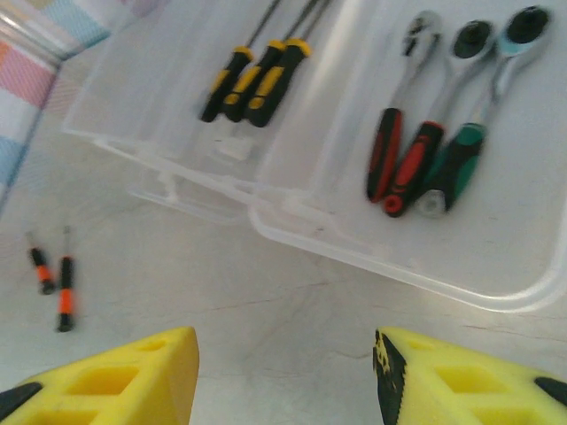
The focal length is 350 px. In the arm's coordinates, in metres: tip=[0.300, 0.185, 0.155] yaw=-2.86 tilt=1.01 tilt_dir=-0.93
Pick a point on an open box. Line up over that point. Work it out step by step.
Open box: at (390, 270)
Where the gripper would land: (403, 364)
Gap right in the image ≈ 0.002 m
Gap up in the image ≈ 0.056 m
Image right, in the arm's axes = (cos(yaw), sin(yaw)) = (cos(-2.86), sin(-2.86)) = (-0.961, -0.278)
Image up, in the arm's axes = (-sin(yaw), cos(yaw)) = (0.278, -0.961)
Move = gap right × image right + gap up × image up = 0.002 × (-0.961, -0.278) + 0.056 × (0.278, -0.961) = (0.014, -0.054) m
Target = tip + move = (0.300, 0.185) + (0.014, -0.054) = (0.314, 0.131) m
Length of the move = √(0.014² + (-0.054)²) = 0.056 m
Already lined up (within 0.02 m)? 0.056 ≥ 0.02, so no
